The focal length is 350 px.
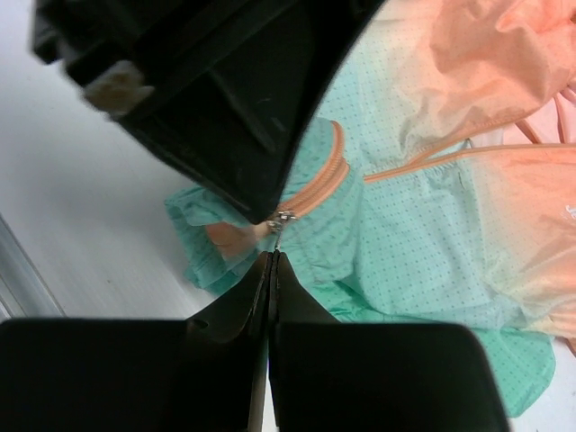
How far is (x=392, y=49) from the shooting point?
0.354 metres

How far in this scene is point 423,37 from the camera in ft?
1.207

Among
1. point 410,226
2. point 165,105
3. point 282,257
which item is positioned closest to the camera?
point 165,105

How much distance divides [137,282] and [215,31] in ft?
0.781

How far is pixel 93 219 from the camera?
26.4 cm

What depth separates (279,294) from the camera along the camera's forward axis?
3.78 inches

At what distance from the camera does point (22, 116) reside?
0.257 m

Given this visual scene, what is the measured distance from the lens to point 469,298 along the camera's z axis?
0.321 m

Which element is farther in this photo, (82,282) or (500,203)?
(500,203)

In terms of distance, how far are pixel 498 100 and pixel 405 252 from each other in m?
0.198

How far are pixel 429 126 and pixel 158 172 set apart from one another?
0.261 m

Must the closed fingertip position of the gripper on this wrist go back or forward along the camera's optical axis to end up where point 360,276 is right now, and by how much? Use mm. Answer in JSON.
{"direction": "forward", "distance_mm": 148}

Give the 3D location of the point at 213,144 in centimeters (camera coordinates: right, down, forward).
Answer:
(-2.2, -2.3, 10.6)

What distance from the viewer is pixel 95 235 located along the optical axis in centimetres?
26.3

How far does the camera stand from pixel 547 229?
0.366 meters

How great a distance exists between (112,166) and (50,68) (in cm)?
8.7

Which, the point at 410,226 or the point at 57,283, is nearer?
the point at 57,283

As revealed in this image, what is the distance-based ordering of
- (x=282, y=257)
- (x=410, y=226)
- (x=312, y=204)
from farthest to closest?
(x=410, y=226), (x=312, y=204), (x=282, y=257)

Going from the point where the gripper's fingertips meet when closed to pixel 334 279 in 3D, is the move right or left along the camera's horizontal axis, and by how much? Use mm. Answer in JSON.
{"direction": "right", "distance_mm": 30}

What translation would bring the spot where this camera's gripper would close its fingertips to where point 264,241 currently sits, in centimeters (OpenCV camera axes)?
(-0.4, -0.8, 0.8)

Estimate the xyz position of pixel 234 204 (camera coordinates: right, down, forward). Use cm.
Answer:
(-2.0, -0.6, 12.9)

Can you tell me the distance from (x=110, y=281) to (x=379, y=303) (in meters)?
0.217

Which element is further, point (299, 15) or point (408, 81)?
point (408, 81)

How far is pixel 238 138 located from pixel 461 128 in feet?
1.064

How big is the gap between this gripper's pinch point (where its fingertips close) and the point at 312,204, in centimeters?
3.2

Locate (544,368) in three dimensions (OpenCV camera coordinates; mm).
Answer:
(250, 143, 339)

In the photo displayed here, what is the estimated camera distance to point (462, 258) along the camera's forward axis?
0.330 metres
